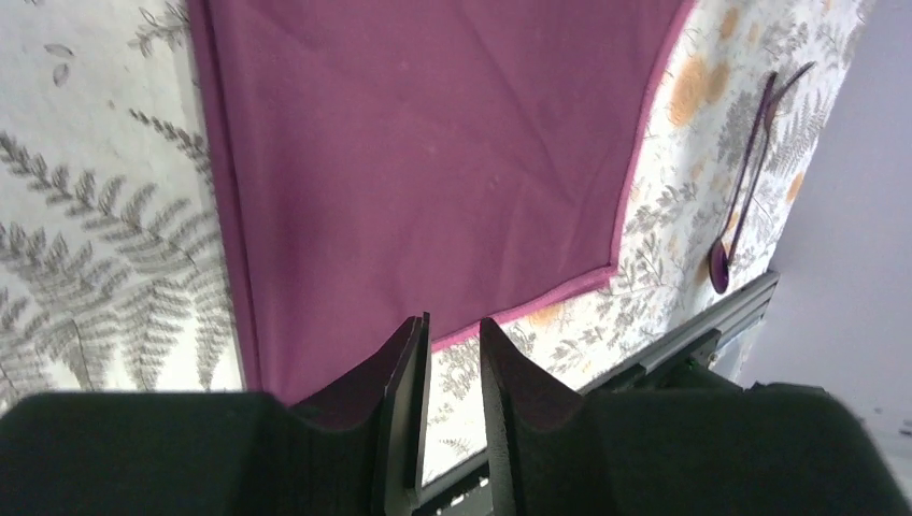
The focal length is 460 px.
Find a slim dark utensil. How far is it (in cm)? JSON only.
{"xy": [720, 258], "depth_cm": 47.0}
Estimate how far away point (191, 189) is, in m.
0.143
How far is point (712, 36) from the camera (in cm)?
30.8
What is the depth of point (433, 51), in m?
0.176
